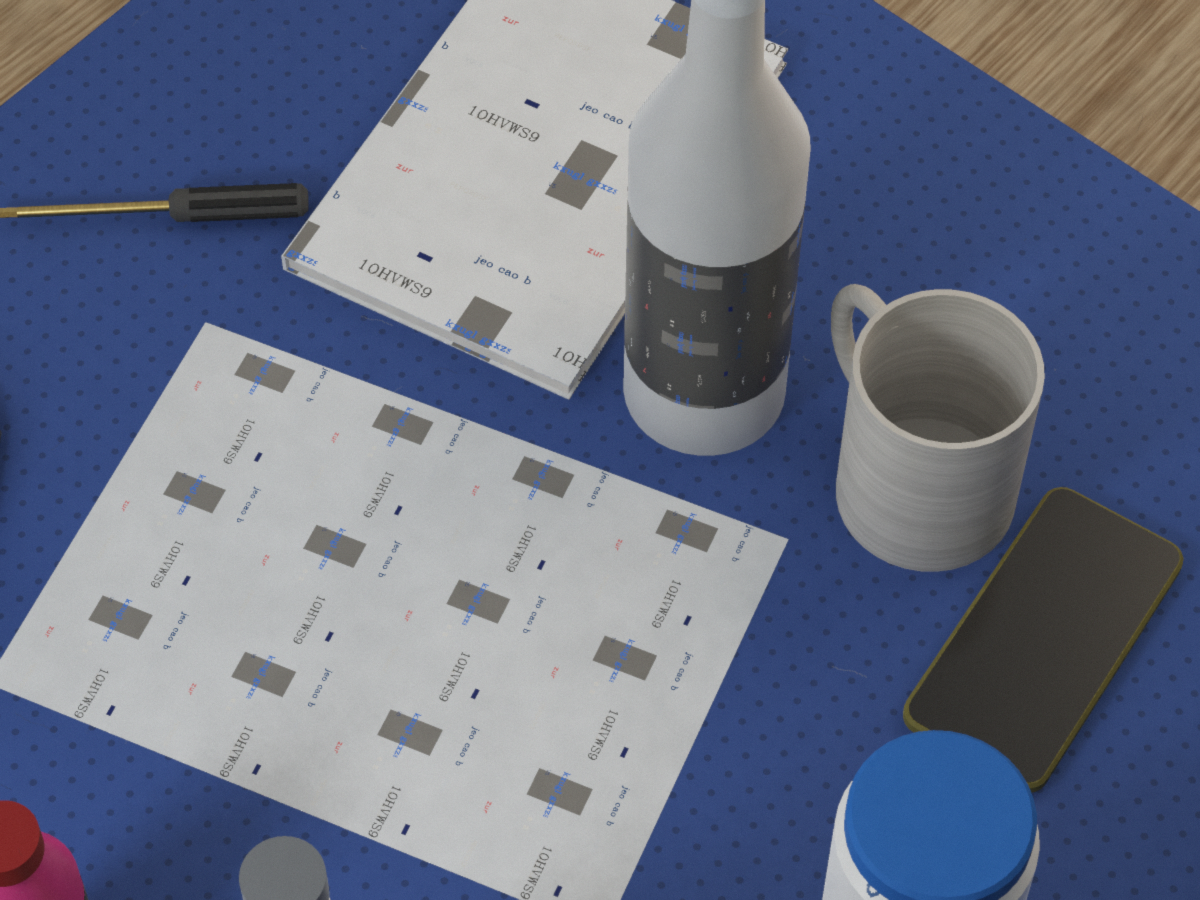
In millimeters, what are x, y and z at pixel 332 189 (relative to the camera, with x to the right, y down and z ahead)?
(-129, -126, 1501)

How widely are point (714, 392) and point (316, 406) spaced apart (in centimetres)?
19.2

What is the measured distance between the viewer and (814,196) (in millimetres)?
1515

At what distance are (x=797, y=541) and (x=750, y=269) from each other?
0.508 ft

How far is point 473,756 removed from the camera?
135.3 cm

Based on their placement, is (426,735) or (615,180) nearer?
(426,735)

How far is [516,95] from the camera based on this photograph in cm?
153.2

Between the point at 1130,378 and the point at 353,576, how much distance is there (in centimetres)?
37.6

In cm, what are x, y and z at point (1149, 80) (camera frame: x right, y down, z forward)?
(44.7, -30.1, 253.1)

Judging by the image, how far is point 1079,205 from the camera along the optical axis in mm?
1513

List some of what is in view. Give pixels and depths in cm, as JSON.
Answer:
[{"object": "phone", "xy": [1046, 633], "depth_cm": 137.8}]

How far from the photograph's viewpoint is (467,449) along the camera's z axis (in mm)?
1437

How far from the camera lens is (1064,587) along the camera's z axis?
1.39 metres

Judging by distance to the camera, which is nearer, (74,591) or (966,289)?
(74,591)

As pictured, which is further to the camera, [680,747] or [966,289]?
[966,289]

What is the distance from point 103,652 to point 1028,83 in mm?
1339

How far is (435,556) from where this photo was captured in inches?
55.38

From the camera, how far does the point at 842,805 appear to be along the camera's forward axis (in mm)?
1201
